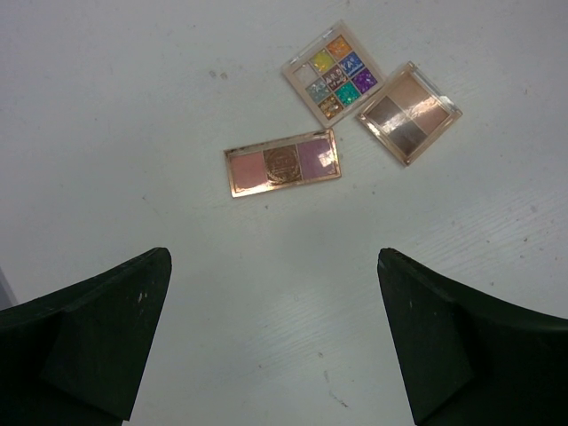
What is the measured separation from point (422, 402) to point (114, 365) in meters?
0.09

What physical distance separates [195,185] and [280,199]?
0.09 metres

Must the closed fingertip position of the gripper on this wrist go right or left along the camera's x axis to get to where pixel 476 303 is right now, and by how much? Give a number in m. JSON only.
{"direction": "right", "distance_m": 0.052}

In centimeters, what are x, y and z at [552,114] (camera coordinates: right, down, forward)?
(23.8, -9.3, 30.6)

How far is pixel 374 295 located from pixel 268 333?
0.11m

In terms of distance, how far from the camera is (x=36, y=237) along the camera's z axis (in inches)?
14.09

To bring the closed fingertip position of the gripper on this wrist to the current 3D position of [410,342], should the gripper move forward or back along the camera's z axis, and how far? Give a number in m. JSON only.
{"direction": "back", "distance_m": 0.038}

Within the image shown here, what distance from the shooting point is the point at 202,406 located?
0.35 m

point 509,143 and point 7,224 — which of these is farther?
point 7,224

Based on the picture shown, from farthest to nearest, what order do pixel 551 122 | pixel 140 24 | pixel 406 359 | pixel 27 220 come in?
1. pixel 27 220
2. pixel 140 24
3. pixel 551 122
4. pixel 406 359

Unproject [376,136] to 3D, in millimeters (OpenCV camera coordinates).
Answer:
(83, -75, 320)

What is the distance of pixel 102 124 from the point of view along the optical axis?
0.34 metres

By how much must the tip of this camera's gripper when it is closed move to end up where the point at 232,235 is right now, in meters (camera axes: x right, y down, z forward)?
(-0.046, 0.001, 0.189)

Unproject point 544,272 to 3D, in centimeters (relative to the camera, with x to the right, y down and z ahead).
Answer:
(23.7, 5.0, 31.4)

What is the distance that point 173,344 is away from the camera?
351 millimetres

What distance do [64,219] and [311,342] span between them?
280 mm

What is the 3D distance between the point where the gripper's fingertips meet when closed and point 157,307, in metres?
0.05

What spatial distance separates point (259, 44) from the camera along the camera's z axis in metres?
0.33

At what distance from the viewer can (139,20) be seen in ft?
1.10

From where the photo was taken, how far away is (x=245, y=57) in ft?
1.07

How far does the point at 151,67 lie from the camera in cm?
33.6

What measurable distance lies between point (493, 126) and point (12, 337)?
1.178 ft

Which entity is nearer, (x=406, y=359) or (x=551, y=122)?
(x=406, y=359)

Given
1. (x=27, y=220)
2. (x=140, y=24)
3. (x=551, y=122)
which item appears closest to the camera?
(x=551, y=122)

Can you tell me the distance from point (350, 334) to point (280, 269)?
9.1 cm

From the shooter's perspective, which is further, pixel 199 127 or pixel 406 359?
pixel 199 127

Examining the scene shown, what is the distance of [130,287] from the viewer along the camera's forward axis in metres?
0.11
